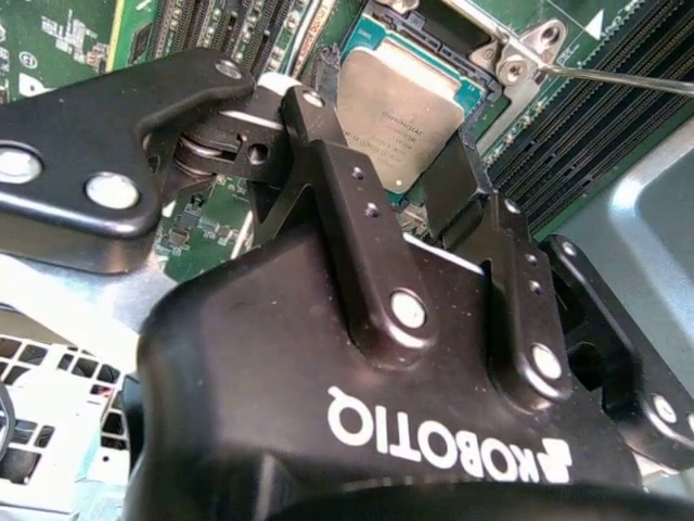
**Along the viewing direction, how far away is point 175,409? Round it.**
Approximately 0.06 metres.

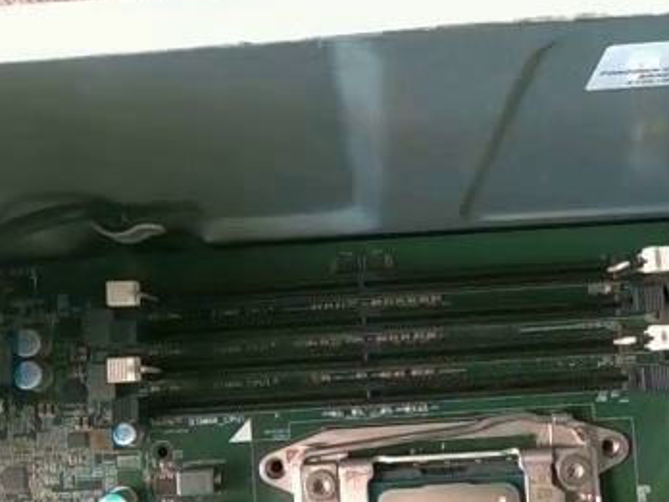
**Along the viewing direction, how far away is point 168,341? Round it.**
Approximately 0.21 metres.

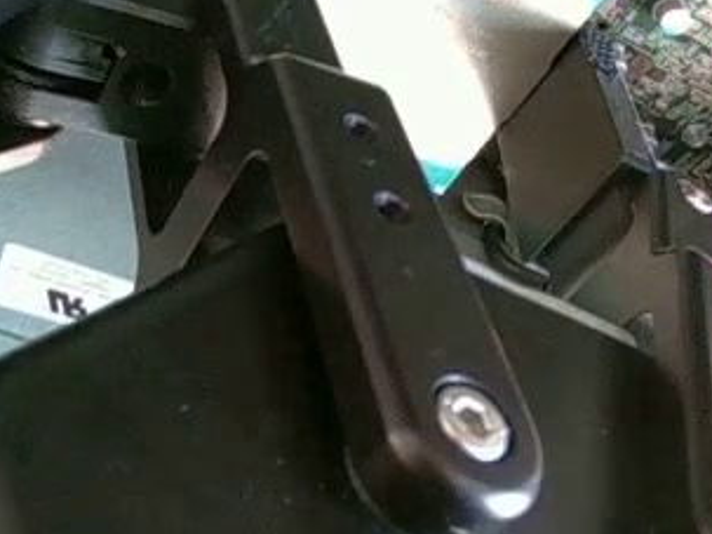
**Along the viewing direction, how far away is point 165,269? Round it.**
Approximately 0.12 metres.

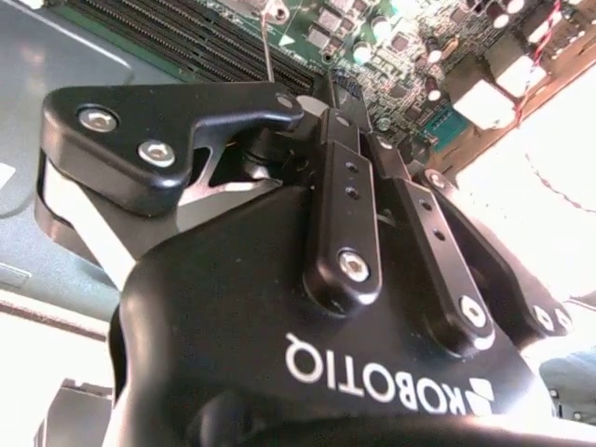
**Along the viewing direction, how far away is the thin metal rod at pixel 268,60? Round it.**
Approximately 0.18 metres.

